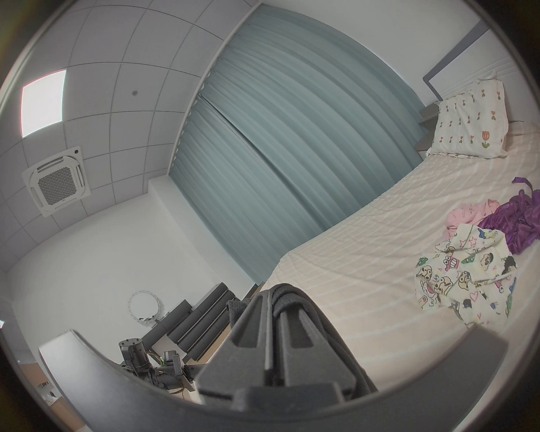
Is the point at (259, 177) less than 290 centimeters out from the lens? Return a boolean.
True
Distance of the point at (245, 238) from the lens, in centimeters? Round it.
226 centimeters
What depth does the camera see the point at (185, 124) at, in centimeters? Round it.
196 centimeters
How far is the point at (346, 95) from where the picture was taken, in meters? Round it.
0.99 meters
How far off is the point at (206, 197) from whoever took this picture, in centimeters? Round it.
232 centimeters
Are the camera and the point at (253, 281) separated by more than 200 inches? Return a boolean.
False
